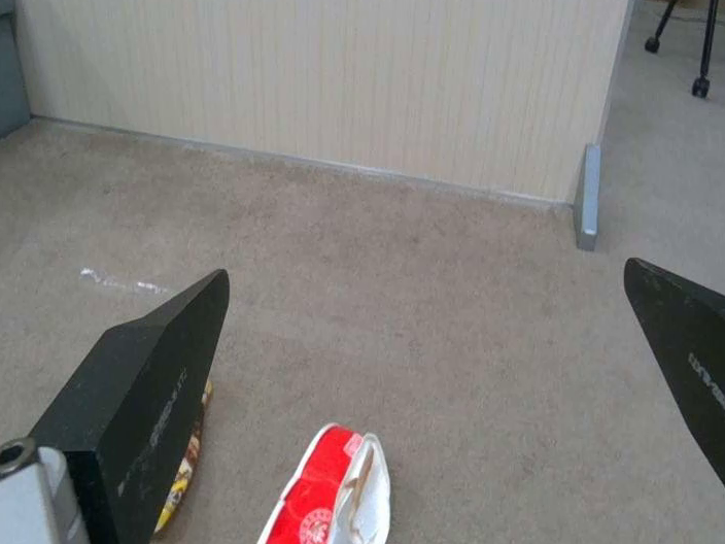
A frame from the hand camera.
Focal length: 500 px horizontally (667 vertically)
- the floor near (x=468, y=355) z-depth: 71.3 cm
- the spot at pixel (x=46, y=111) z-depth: 117.2 cm
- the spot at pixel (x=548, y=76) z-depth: 96.0 cm
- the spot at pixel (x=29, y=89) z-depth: 115.5 cm
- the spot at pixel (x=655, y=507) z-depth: 55.5 cm
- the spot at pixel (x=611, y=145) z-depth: 132.6 cm
